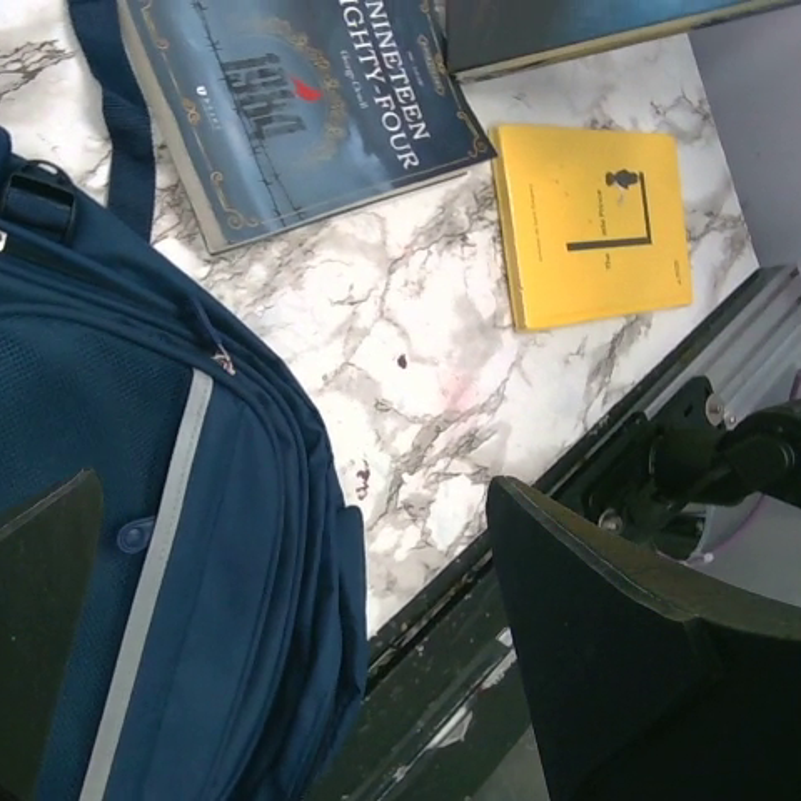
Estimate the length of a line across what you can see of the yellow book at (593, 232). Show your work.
Actual span: about 14.9 cm
Opposite edges: (581, 130), (604, 319)
Apparent span = sqrt((604 - 581)^2 + (319 - 130)^2) = 190 px
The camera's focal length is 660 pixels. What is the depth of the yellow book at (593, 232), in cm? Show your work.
Depth = focal length * actual span / apparent span = 660 * 14.9 / 190 = 51.8 cm
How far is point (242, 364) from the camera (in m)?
0.322
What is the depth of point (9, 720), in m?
0.105
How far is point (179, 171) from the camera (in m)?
0.349
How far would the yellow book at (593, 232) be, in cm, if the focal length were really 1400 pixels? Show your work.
Depth = focal length * actual span / apparent span = 1400 * 14.9 / 190 = 109.8 cm
